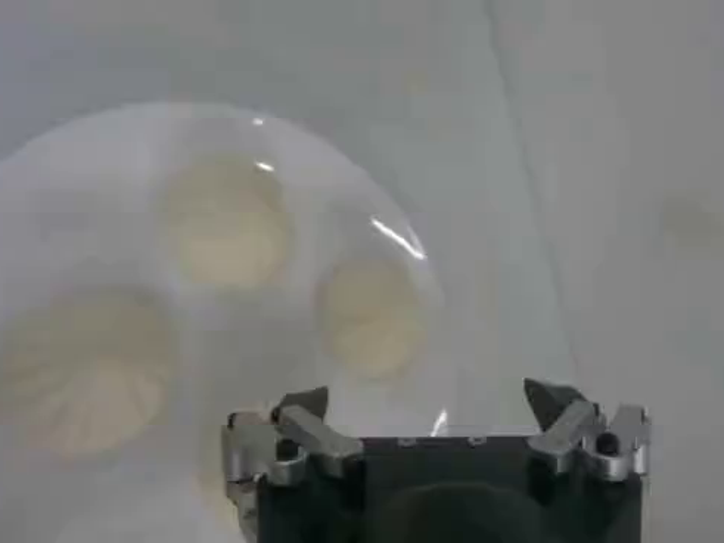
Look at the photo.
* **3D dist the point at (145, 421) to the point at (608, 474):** 238 millimetres
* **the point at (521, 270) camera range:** 477 millimetres
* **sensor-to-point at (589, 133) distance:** 459 millimetres
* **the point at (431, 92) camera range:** 464 millimetres
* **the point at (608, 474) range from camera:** 115 millimetres
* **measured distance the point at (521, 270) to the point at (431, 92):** 197 millimetres
